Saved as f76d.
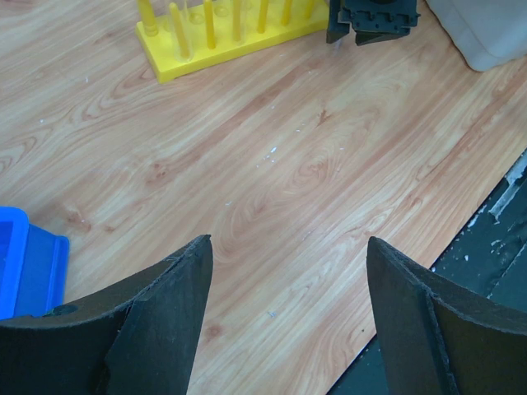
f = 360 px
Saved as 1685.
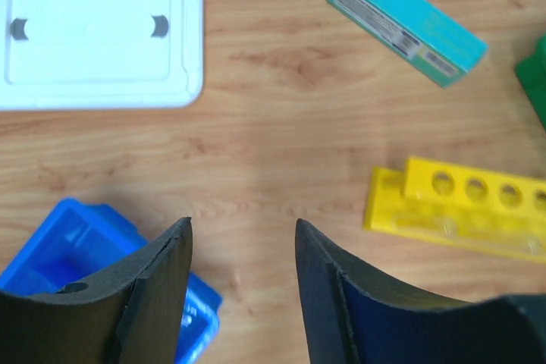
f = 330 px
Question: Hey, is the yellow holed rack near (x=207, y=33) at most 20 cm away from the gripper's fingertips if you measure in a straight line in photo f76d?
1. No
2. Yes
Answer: 1

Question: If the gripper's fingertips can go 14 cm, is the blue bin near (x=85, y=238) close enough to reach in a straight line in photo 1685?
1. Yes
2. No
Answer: 2

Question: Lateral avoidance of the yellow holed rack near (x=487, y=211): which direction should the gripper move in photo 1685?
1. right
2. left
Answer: 2

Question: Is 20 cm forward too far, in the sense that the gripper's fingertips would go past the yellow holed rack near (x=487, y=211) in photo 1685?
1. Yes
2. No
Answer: 1

